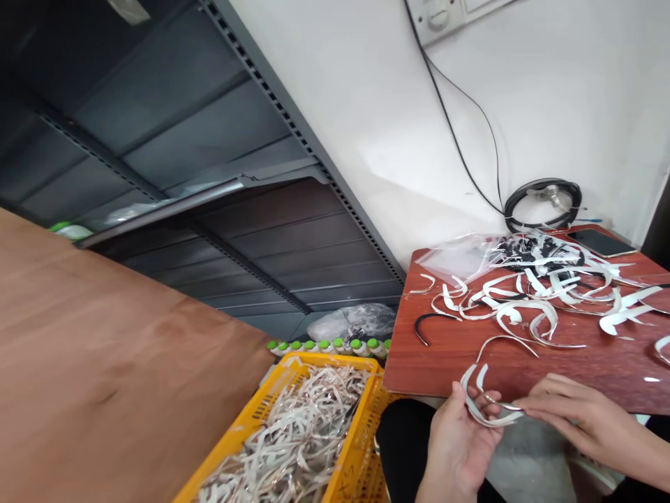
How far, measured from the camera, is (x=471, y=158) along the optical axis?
20.19 inches

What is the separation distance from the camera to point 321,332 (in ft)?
3.63

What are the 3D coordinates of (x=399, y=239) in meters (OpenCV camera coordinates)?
(0.258, -0.061, 0.845)

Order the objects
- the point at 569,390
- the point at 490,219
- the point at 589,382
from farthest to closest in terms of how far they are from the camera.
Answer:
the point at 490,219, the point at 589,382, the point at 569,390

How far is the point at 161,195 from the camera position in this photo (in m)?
1.03

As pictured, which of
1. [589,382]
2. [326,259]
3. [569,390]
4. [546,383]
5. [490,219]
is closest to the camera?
[569,390]

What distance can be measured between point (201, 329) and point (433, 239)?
40.74 inches

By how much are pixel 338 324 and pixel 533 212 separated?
3.502ft

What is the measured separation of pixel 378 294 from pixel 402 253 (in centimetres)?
36.7

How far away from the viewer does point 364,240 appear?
836 millimetres

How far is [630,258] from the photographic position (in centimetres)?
34.3

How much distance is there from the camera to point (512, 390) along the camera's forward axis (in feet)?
0.94

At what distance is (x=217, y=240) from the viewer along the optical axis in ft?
3.89

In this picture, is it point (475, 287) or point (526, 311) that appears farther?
point (475, 287)

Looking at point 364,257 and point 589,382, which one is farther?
point 364,257

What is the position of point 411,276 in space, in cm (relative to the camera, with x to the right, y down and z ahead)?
(24.4, 10.6, 66.7)

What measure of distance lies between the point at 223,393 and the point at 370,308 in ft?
2.43

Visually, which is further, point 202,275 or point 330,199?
point 202,275

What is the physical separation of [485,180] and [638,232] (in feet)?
1.52

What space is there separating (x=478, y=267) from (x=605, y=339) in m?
0.32

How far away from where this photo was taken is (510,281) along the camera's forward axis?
46.4 cm

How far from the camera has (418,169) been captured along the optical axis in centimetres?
60.5

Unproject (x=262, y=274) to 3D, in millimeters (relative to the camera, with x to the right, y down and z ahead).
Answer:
(-344, 156, 1276)
